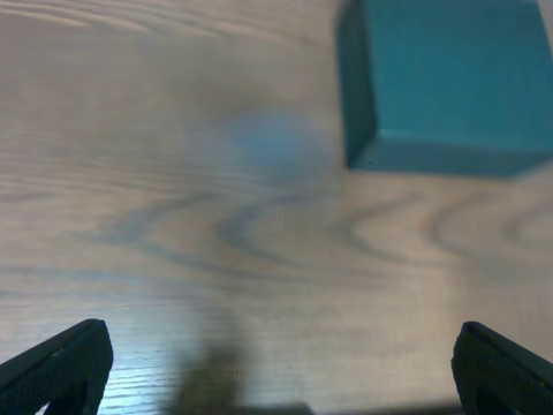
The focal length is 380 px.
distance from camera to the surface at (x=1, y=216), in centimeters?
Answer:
31.6 cm
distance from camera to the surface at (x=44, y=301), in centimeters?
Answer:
30.3 cm
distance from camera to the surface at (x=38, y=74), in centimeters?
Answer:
35.8 cm
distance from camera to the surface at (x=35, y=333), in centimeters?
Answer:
29.5 cm
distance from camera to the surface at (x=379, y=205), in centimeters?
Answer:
38.1 cm
